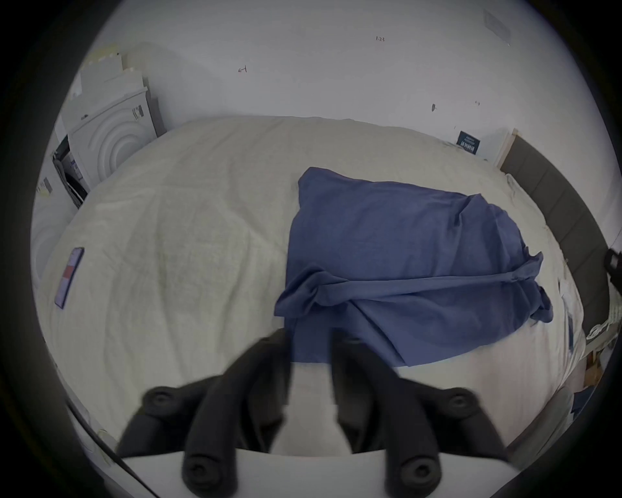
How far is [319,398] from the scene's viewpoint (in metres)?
0.142

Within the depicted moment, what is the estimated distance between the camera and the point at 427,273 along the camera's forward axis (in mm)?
224

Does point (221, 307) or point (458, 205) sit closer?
point (221, 307)

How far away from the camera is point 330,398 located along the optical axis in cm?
14.2

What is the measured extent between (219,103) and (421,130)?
1.109m

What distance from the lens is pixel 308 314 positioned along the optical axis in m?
0.189

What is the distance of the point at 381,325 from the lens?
0.585 ft

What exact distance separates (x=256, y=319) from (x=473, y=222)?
437 millimetres

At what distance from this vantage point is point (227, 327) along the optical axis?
177 mm

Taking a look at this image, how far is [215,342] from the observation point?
165 mm

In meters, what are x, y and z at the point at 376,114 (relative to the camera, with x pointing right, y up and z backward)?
(0.330, 0.684, -0.731)

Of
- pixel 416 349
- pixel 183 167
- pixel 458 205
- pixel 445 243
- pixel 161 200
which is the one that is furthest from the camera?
pixel 183 167

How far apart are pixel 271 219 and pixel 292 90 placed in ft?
2.748

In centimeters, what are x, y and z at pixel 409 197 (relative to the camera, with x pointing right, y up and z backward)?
(19.5, 10.4, -32.2)

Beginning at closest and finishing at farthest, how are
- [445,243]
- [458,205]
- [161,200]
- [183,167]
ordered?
[445,243] < [161,200] < [458,205] < [183,167]

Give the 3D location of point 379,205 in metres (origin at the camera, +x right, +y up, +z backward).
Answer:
(0.118, 0.077, -0.302)

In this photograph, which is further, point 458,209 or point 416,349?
point 458,209

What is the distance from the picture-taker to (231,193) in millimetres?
307

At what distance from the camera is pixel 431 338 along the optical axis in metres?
0.174

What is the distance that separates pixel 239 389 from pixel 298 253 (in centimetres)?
19.2

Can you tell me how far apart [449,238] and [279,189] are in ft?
1.031

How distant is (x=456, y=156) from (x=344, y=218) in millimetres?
766
